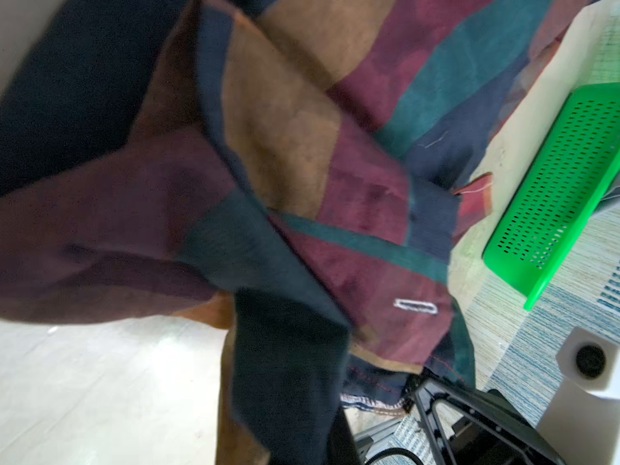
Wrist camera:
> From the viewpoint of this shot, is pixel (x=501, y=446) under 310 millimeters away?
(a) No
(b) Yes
(b) Yes
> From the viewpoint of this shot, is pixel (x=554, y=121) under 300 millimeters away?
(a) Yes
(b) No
(b) No
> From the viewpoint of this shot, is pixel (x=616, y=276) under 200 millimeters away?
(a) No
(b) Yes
(a) No
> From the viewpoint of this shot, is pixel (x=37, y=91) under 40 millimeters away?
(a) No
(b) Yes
(a) No
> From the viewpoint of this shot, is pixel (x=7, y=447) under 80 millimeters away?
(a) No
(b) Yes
(a) No
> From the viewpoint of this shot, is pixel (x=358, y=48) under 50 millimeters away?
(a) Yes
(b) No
(b) No
